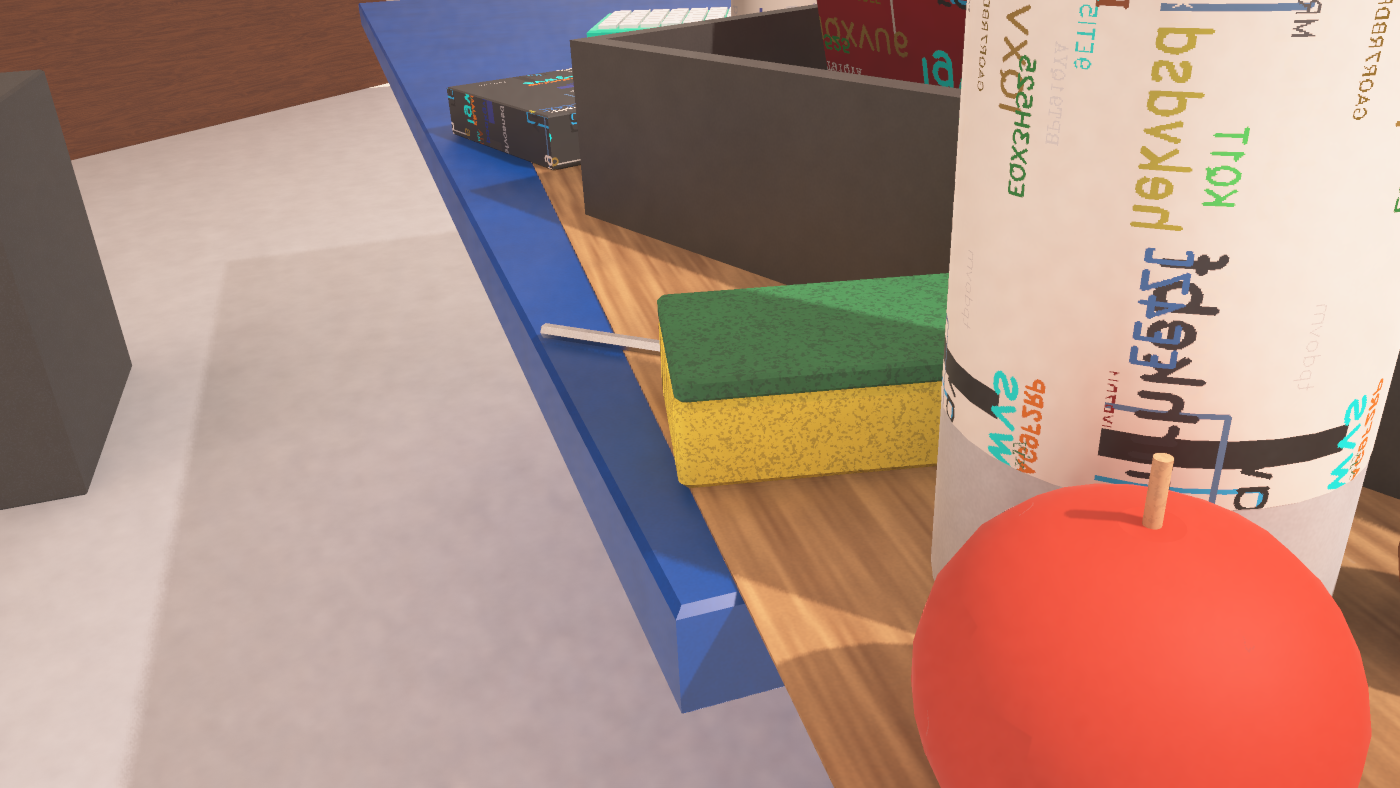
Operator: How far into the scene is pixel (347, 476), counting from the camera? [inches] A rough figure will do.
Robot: In this image, the depth of pixel (347, 476) is roughly 61 inches.
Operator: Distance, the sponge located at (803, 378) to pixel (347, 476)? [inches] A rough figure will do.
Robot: The distance separating the sponge located at (803, 378) and pixel (347, 476) is roughly 55 inches.
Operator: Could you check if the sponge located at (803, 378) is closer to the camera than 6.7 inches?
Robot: No
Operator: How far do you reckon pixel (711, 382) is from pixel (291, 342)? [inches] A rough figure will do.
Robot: A straight line from pixel (711, 382) to pixel (291, 342) would be 76 inches long.
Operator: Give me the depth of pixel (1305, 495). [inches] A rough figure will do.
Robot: The distance between the lens and pixel (1305, 495) is 7 inches.
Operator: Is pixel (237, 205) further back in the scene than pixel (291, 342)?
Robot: Yes
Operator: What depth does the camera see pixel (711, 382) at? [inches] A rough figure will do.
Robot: By my estimate, pixel (711, 382) is 10 inches from the camera.
